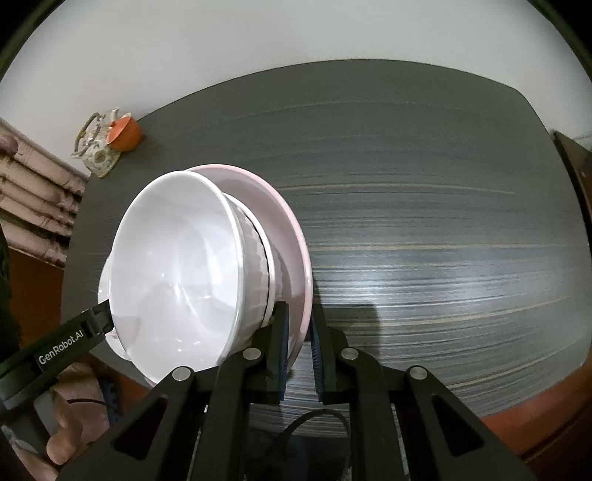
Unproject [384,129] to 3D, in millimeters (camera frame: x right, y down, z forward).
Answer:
(113, -157, 249)

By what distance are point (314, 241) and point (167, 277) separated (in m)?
0.141

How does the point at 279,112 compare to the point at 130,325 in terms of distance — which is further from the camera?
the point at 279,112

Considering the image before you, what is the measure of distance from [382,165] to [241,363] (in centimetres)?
24.4

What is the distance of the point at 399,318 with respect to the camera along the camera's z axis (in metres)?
0.191

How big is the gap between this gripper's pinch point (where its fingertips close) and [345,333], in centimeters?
9.1

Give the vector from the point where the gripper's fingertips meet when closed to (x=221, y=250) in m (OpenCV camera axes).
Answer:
(-0.054, -0.038, 0.024)

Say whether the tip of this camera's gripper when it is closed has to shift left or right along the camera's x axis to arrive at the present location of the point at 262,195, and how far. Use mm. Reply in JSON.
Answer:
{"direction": "left", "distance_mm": 21}

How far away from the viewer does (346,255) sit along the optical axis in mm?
219

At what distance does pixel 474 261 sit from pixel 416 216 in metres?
0.081

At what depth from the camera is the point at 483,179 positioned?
0.204 m

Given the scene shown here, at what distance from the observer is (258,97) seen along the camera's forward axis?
1.041 ft

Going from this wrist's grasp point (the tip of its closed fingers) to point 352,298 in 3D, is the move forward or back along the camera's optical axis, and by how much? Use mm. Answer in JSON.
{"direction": "forward", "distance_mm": 77}

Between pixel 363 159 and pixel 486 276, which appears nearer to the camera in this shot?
pixel 486 276

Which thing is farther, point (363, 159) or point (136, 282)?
point (363, 159)

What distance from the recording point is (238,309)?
0.288 ft

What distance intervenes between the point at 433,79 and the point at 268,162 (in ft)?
1.095

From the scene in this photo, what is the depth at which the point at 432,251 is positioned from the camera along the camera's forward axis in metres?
0.200

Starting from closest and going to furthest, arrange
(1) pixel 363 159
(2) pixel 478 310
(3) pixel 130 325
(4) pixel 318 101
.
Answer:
1. (3) pixel 130 325
2. (2) pixel 478 310
3. (1) pixel 363 159
4. (4) pixel 318 101

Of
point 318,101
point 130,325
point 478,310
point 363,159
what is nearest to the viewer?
point 130,325

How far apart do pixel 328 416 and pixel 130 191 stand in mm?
461

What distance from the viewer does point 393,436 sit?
0.041 metres

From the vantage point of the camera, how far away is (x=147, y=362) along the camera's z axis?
0.110 meters

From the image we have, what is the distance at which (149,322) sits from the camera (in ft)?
0.444

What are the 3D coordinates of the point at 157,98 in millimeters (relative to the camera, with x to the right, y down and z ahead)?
(-325, -359, 372)

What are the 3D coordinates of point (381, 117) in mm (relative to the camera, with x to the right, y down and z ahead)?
(113, -181, 255)

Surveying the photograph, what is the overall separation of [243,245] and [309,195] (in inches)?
6.50
